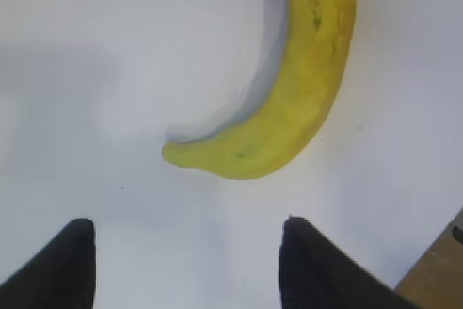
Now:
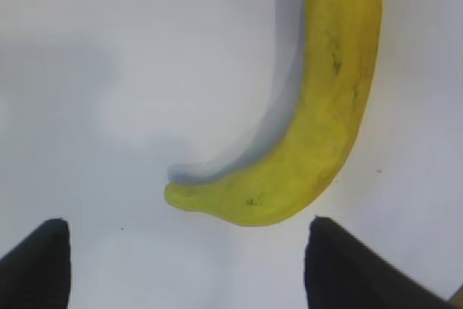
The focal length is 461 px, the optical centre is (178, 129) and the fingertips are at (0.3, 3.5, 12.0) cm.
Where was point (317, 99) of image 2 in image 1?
[299, 55]
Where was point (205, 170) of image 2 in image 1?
[199, 129]
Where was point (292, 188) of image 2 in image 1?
[278, 140]
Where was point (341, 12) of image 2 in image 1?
out of view
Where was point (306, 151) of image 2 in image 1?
[290, 104]
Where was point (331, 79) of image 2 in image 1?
[312, 34]
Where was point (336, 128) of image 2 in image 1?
[317, 82]
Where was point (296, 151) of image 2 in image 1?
[281, 104]
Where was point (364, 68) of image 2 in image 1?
[342, 24]
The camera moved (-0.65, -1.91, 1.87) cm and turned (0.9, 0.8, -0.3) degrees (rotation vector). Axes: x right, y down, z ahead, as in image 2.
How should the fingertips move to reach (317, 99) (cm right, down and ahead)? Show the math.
In image 1: (299, 55)
Lens distortion: small
Corrected for the turn = (299, 55) rotated by (-0.9, -0.8, 0.3) degrees = (292, 63)
Shift in y = 63 - 99 = -36 px
Pixels from centre = 63 - 129 = -66 px
Depth = (focal length · move down - pixels from centre · move ahead) / shift = (461 · (-1.91) - (-66) · 1.87) / (-36) = (-880.51 - (-123.42)) / (-36) = -757.09 / (-36) = 21.0 cm
Right of the camera = (x - centre x) · depth / focal length = (317 - 178) · 21.0 / 461 = 6.3 cm
Down from the camera = (y - centre y) · depth / focal length = (99 - 129) · 21.0 / 461 = -1.4 cm
From the fingertips = (right, down, depth) - fingertips = (6.3, -1.4, 21.0) - (0.3, 3.5, 12.0) = (6.0, -4.9, 9.0) cm
Would the fingertips close on that exact spot? no
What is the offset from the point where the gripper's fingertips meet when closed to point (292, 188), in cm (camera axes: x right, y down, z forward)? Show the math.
In image 1: (278, 140)
Lens distortion: small
Corrected for the turn = (278, 140) rotated by (-0.9, -0.8, 0.3) degrees = (271, 148)
Shift in y = 148 - 188 = -40 px
Pixels from centre = 148 - 129 = 19 px
Depth = (focal length · move down - pixels from centre · move ahead) / shift = (461 · (-1.91) - 19 · 1.87) / (-40) = (-880.51 - 35.53) / (-40) = -916.04 / (-40) = 22.9 cm
Right of the camera = (x - centre x) · depth / focal length = (292 - 178) · 22.9 / 461 = 5.7 cm
Down from the camera = (y - centre y) · depth / focal length = (188 - 129) · 22.9 / 461 = 2.9 cm
From the fingertips = (right, down, depth) - fingertips = (5.7, 2.9, 22.9) - (0.3, 3.5, 12.0) = (5.4, -0.6, 10.9) cm
Would the fingertips close on that exact spot? no
